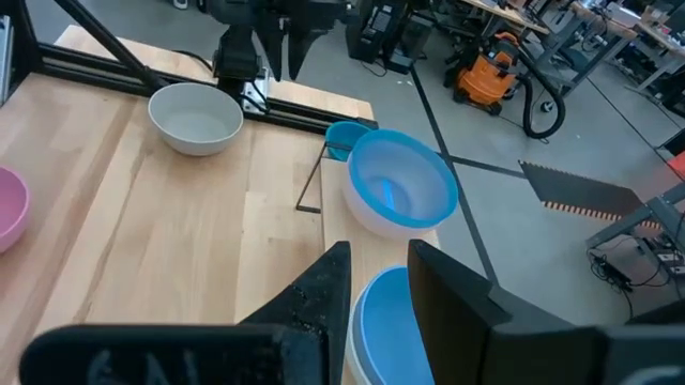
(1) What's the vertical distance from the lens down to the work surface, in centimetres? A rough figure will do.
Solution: 54
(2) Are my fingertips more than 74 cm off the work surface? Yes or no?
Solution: No
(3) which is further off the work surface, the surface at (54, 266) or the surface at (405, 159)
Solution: surface at (405, 159)
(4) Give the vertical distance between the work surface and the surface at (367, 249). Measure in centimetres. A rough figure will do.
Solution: 15
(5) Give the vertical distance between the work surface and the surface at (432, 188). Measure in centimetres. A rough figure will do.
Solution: 20
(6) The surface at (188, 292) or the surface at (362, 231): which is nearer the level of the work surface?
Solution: surface at (188, 292)
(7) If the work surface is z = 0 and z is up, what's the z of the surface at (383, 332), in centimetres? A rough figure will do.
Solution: 18
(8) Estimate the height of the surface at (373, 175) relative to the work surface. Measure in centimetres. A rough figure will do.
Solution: 17
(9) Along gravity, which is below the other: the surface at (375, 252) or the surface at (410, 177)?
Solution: surface at (375, 252)
